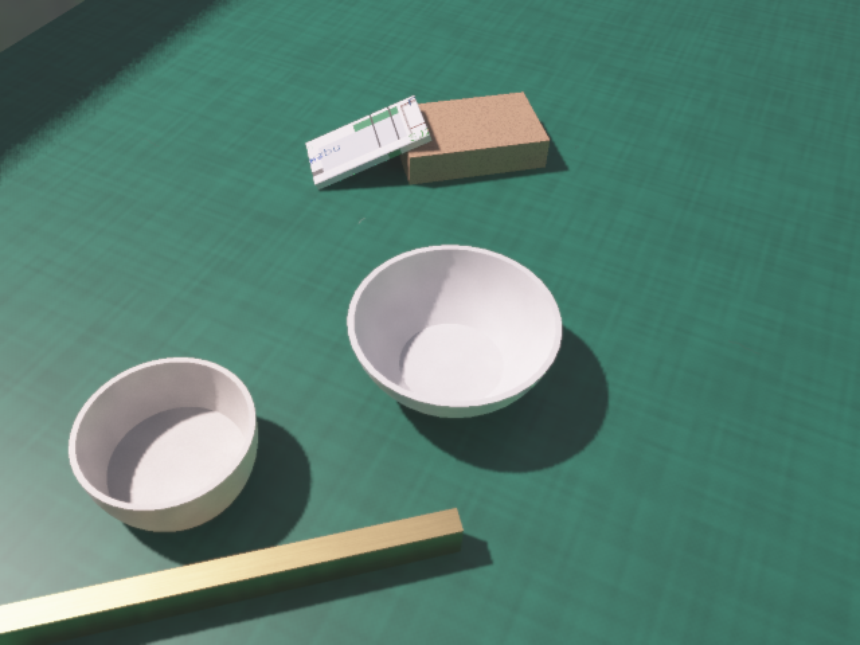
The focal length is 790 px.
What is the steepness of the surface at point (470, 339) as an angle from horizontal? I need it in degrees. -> 1°
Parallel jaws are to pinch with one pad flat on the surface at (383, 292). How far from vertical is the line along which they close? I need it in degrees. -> 68°
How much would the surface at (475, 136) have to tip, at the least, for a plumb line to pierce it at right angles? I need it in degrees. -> 0°
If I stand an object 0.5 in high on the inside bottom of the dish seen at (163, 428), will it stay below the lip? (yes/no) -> Yes
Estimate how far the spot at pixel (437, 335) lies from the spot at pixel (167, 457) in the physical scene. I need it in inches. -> 5.7 in
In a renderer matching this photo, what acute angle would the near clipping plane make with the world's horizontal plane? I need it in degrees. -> 41°
